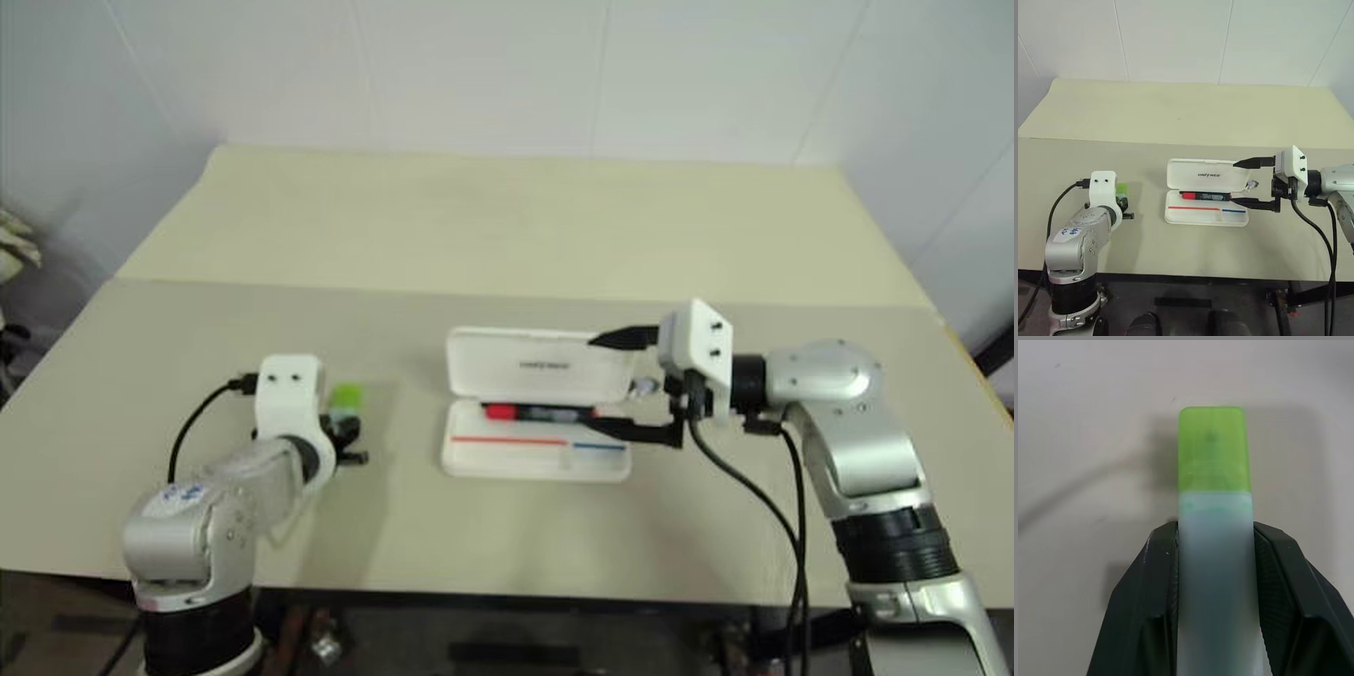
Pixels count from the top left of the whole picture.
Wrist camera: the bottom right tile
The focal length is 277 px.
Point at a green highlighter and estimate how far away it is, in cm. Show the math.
Pixel: (1212, 480)
Opposite edges: (1180, 541), (1253, 541)
Size in pixels = 1253 - 1180 = 73 px
Physical size ≈ 2.3 cm
Depth = focal length * physical size / size in pixels = 277 * 2.3 / 73 = 8.7 cm
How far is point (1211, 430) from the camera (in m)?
0.095
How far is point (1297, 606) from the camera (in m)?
0.061
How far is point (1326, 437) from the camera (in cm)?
11.8
